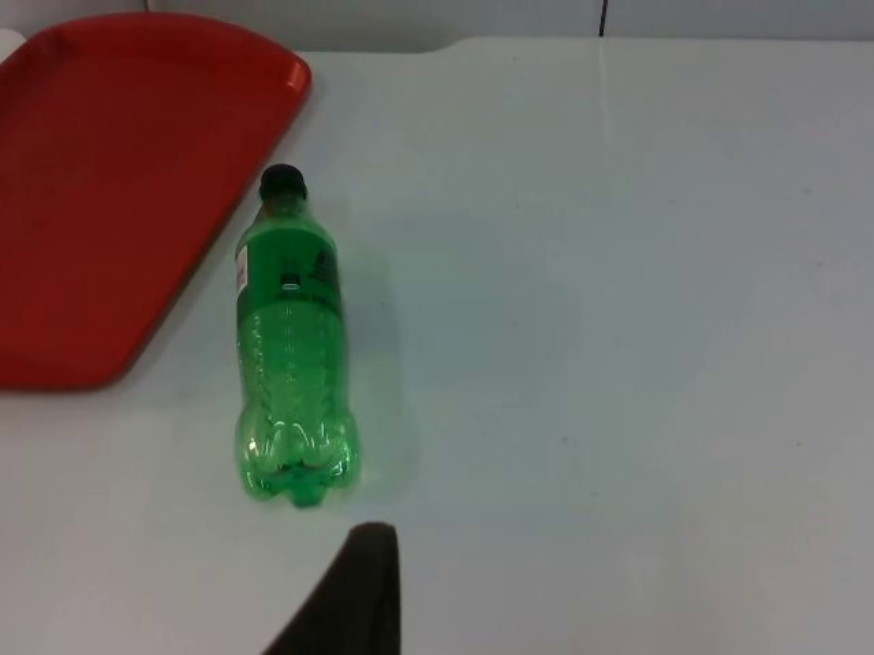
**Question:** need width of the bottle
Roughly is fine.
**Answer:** 6 cm

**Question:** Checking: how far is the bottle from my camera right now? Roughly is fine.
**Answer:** 42 cm

